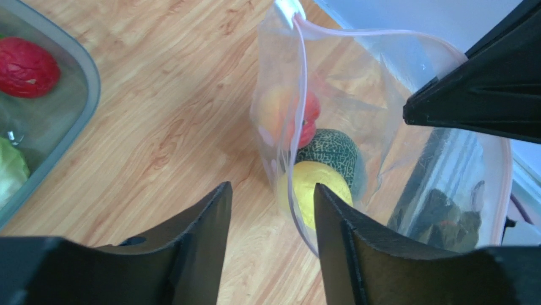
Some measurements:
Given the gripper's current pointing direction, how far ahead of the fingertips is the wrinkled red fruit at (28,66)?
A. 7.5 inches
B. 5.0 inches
A
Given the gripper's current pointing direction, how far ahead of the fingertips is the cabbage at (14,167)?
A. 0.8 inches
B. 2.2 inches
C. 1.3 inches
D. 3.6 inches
D
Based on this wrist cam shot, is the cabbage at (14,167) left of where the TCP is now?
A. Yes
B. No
A
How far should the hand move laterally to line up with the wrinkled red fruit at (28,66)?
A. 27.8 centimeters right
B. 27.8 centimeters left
B
